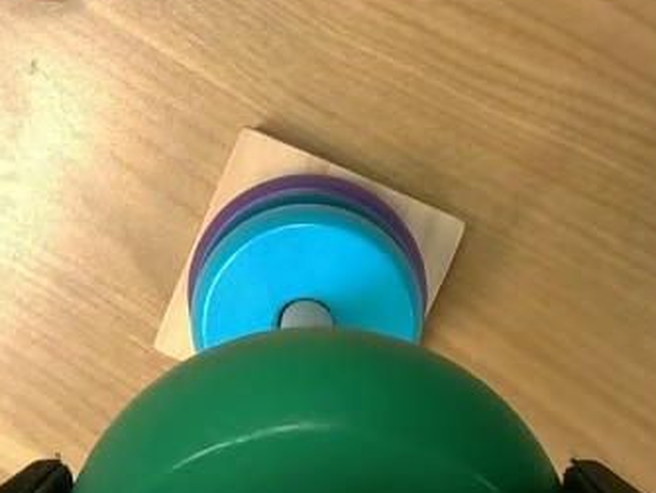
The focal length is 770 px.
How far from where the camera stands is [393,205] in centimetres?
25.8

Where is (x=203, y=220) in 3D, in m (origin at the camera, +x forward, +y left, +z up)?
(0.279, 0.046, 0.009)

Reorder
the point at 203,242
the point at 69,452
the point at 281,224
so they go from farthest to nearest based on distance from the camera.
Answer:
the point at 69,452 → the point at 203,242 → the point at 281,224

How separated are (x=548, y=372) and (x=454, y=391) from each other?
222mm

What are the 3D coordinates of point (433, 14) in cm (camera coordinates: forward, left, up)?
(26.8, -3.7, 8.2)

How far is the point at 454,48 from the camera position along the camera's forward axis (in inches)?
10.63

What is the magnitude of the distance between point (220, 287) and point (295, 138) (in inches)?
3.44

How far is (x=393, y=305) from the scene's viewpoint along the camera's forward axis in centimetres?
20.5

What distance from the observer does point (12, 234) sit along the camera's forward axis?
27.9cm

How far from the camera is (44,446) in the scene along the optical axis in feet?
0.958

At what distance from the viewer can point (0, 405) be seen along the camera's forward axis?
0.289m

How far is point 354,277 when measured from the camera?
0.204m

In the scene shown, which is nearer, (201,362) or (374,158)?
(201,362)

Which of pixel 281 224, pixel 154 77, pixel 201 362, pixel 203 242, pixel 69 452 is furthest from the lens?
pixel 69 452

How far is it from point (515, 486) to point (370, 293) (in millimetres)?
128

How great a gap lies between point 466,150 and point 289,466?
217 millimetres

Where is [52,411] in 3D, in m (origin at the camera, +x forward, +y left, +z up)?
(0.290, 0.105, -0.063)

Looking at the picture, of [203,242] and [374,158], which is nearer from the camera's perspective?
[203,242]

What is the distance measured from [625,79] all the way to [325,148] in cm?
11.1

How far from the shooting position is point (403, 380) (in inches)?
3.15

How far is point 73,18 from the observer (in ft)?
0.875

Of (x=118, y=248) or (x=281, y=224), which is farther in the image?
(x=118, y=248)

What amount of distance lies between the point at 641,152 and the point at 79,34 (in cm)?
20.7
